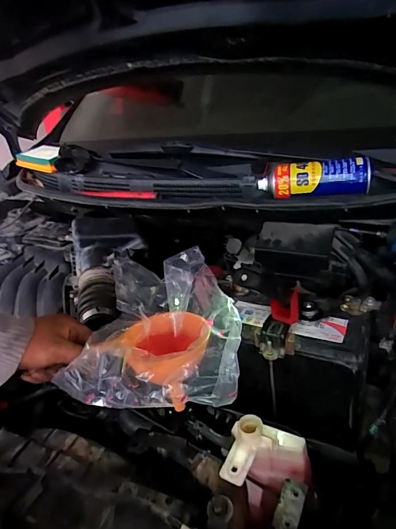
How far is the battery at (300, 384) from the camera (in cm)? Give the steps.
Endpoints: (351, 318), (351, 450)
Physical span: about 21.5 cm
Span in pixels = 450 - 318 = 132 px
Focal length: about 360 px
Distance from the camera = focal length * physical span / span in pixels = 360 * 21.5 / 132 = 58.6 cm
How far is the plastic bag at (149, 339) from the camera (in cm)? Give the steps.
Endpoints: (53, 377), (239, 376)
Physical span: about 22.3 cm
Span in pixels = sqrt((239 - 53)^2 + (377 - 376)^2) = 186 px
Distance from the camera = focal length * physical span / span in pixels = 360 * 22.3 / 186 = 43.2 cm
